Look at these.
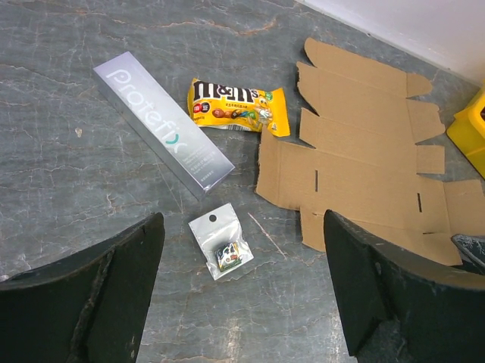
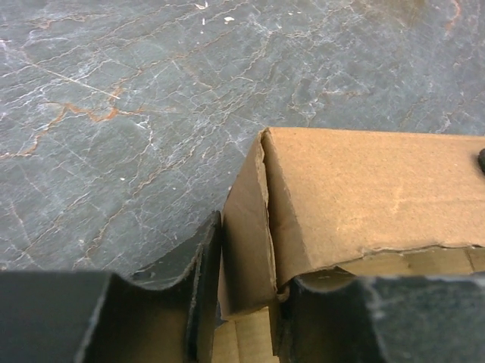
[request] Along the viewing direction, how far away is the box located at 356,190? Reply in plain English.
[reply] It's roughly 3.6 inches from the lens.
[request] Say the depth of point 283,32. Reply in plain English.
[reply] That's 10.3 inches.
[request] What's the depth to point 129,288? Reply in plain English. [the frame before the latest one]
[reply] Depth: 4.1 inches.
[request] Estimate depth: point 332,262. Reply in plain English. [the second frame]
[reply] 3.1 inches from the camera.
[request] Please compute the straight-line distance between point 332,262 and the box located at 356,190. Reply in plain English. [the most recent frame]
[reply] Around 1.0 inches, point to point.
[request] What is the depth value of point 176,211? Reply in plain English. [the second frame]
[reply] Roughly 6.7 inches.
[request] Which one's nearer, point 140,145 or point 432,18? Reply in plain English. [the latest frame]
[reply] Point 140,145, it seems.
